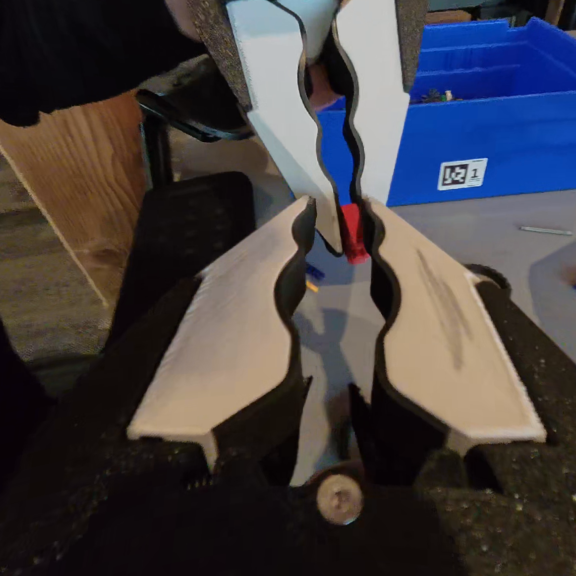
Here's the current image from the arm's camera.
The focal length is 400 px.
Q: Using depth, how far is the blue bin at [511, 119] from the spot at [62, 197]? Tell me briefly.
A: The distance is about 27.4 inches.
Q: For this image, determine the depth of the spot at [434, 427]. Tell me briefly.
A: Looks like 2.6 inches.
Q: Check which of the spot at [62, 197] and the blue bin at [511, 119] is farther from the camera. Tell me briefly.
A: I'd go with the spot at [62, 197].
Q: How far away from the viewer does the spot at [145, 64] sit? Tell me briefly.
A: About 11.9 inches.
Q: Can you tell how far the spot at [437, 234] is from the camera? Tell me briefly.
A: It's 12.8 inches away.
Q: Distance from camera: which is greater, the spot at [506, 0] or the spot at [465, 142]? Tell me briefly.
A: The spot at [506, 0] is the farther one.
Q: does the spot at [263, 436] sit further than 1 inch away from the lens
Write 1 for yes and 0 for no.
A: 1
